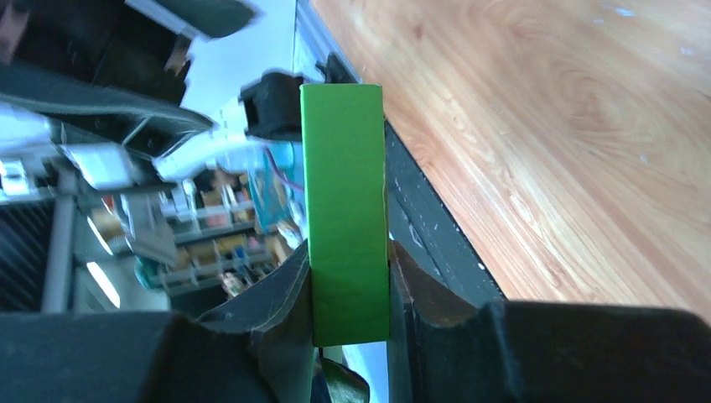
- Give the depth of the spot at pixel 282,171 relative to the camera. Measure in millimetres.
- 964 millimeters.
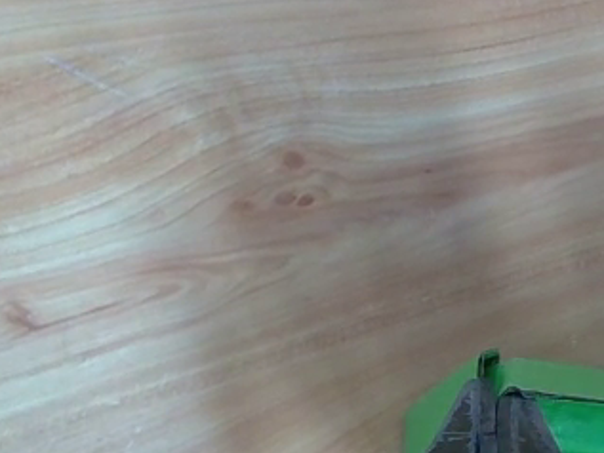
- Give the depth of the spot at pixel 549,77 relative to the camera. Measure in millimetres.
- 243 millimeters.
